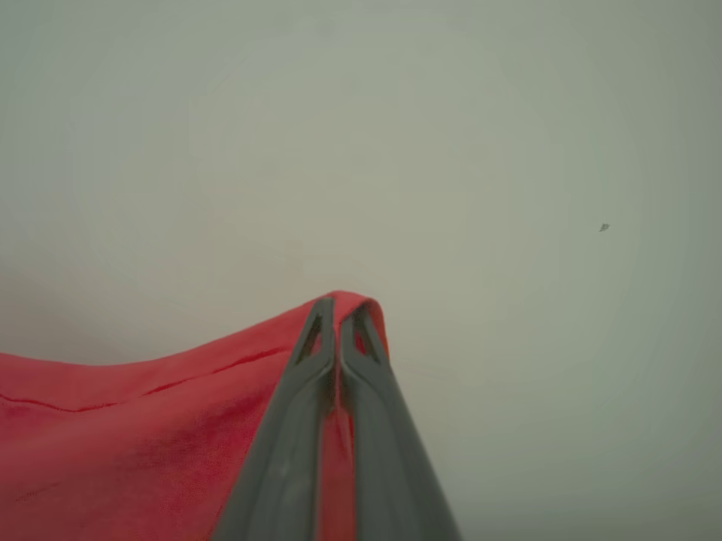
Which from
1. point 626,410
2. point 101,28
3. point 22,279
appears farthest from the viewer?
point 626,410

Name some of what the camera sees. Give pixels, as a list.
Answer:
- garment (59, 435)

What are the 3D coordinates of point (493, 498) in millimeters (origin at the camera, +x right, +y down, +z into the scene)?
(119, 203, 314)

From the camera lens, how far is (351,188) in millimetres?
260

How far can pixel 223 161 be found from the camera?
0.838 ft

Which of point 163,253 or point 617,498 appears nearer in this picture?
point 163,253

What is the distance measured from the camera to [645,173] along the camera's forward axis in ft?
0.855

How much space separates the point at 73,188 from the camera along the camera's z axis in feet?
0.844

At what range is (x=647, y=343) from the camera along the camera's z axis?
0.285m

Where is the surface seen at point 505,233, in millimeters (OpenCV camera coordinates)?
(103, -26, 267)

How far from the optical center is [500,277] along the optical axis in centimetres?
27.4

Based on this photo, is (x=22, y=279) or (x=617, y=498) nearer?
(x=22, y=279)

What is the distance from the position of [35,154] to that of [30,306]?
11.5cm

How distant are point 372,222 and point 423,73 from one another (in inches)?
3.93

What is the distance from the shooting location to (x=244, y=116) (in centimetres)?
25.0

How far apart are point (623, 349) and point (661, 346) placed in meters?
0.031

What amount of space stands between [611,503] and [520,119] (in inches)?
13.42

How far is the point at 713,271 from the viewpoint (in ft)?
0.902
